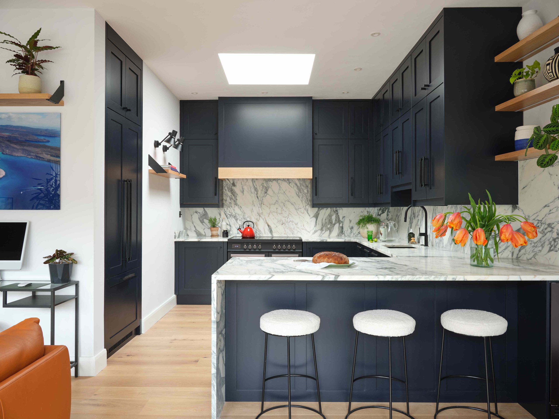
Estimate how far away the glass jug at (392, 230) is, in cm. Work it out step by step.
Endpoints: (392, 221), (392, 241)
Actual span ≈ 25.6 cm
Span in pixels = 241 - 221 = 20 px
Focal length ≈ 360 px
Distance from the camera = focal length * actual span / span in pixels = 360 * 25.6 / 20 = 460.8 cm
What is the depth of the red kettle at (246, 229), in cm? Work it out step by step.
Endpoints: (246, 220), (246, 238)
Actual span ≈ 24.3 cm
Span in pixels = 238 - 220 = 18 px
Distance from the camera = focal length * actual span / span in pixels = 360 * 24.3 / 18 = 486.0 cm
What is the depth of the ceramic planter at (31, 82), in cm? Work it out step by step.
Endpoints: (18, 83), (41, 83)
Actual span ≈ 16.2 cm
Span in pixels = 41 - 18 = 23 px
Distance from the camera = focal length * actual span / span in pixels = 360 * 16.2 / 23 = 253.6 cm
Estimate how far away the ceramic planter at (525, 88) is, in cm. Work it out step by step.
Endpoints: (513, 89), (534, 80)
Actual span ≈ 15.6 cm
Span in pixels = sqrt((534 - 513)^2 + (89 - 80)^2) = 23 px
Distance from the camera = focal length * actual span / span in pixels = 360 * 15.6 / 23 = 244.2 cm
